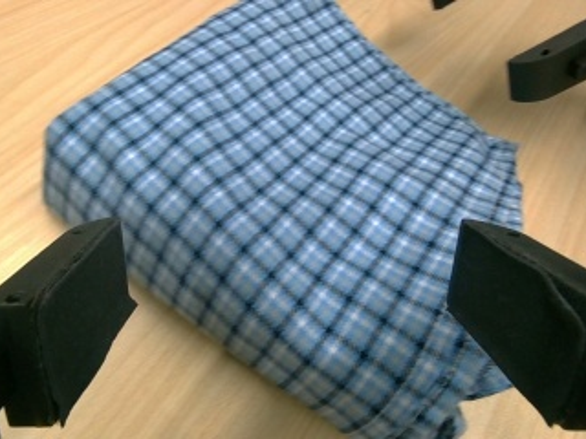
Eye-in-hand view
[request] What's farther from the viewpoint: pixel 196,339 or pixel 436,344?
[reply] pixel 196,339
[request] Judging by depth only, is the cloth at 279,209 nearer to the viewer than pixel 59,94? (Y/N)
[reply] Y
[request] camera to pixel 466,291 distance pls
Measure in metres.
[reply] 0.095
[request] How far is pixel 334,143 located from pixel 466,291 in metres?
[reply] 0.081
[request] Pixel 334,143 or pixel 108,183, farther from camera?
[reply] pixel 334,143
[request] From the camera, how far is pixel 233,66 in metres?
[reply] 0.160
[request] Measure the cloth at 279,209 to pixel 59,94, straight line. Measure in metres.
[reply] 0.142
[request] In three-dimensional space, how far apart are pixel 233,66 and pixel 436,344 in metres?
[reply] 0.125
